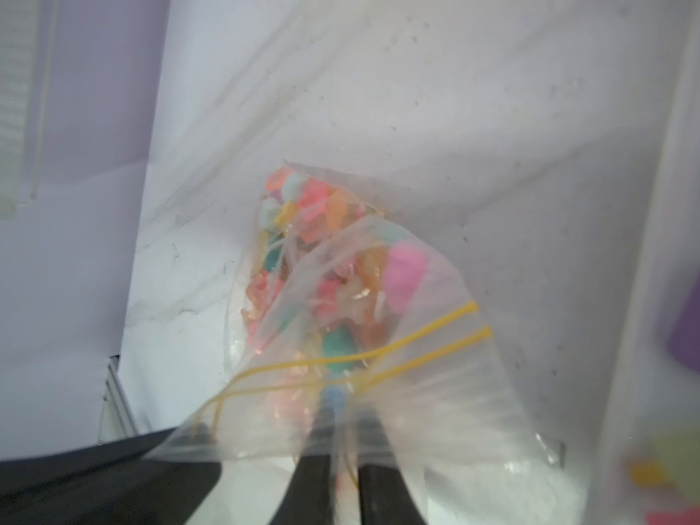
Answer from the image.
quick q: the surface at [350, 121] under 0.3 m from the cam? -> Yep.
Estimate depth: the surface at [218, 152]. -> It's roughly 28.9 cm from the lens.
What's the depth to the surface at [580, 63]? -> About 10.7 cm from the camera.
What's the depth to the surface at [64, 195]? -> The surface at [64, 195] sits about 41.9 cm away.
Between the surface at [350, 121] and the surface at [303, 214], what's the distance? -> approx 5.9 cm
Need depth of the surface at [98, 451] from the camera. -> Around 7.1 cm.
